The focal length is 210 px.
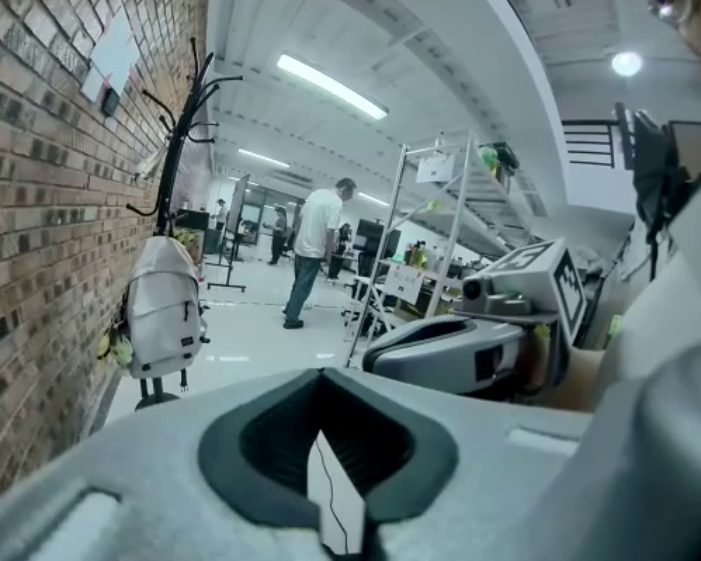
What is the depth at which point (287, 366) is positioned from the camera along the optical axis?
170.1 centimetres

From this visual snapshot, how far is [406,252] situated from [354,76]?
2060mm

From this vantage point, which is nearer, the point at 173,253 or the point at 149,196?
the point at 173,253

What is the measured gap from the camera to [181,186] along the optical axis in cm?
193.8

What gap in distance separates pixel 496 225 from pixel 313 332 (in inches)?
106.98

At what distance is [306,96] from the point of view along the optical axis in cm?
227.4

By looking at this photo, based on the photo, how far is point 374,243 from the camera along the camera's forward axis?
4.548 metres

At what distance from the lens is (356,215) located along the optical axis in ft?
16.305

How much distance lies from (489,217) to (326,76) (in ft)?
7.692

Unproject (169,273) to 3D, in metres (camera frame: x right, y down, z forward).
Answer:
(-0.632, -0.019, 0.587)

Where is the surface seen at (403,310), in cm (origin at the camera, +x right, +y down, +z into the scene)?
(48.0, 26.5, 189.7)

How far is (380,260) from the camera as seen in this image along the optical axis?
1719 millimetres

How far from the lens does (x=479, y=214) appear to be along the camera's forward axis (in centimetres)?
238.5

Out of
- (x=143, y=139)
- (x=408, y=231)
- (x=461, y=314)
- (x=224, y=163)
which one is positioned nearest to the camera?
(x=461, y=314)

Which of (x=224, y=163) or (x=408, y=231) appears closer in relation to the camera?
(x=224, y=163)

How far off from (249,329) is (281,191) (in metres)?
3.623

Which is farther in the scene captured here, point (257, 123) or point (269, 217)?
point (269, 217)

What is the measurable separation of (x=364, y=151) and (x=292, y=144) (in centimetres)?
149.8

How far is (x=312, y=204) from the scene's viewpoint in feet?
7.022

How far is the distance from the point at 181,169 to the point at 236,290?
1800 millimetres

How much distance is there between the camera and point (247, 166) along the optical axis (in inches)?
160.30

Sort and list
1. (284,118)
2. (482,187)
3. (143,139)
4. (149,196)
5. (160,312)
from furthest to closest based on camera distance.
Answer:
(284,118), (482,187), (149,196), (143,139), (160,312)

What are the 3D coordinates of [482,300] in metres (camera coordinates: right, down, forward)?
(0.115, 0.018, 0.173)
